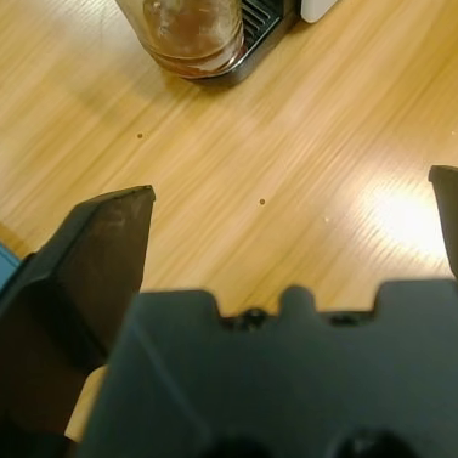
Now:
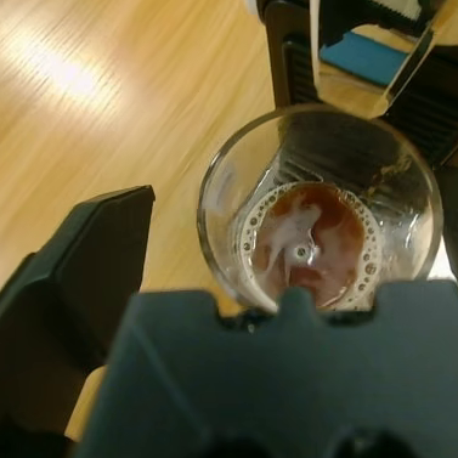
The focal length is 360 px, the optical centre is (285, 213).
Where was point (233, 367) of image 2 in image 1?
on the gripper
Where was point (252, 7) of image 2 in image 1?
out of view
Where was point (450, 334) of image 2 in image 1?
on the gripper
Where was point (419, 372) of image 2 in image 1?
on the gripper
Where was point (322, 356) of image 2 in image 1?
on the gripper
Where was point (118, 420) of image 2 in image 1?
on the gripper
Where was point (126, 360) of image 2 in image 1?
on the gripper
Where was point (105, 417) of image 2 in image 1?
on the gripper
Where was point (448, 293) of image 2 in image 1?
on the gripper
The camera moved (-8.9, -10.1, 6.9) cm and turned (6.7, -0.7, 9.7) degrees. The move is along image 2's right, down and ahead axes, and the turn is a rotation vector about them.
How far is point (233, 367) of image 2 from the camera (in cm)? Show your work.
Match in image 1: it moves with the camera, so can't triangulate
Estimated depth ≈ 4.7 cm
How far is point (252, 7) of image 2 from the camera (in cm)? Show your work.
Match in image 1: out of view, so can't triangulate
Estimated depth ≈ 11.8 cm
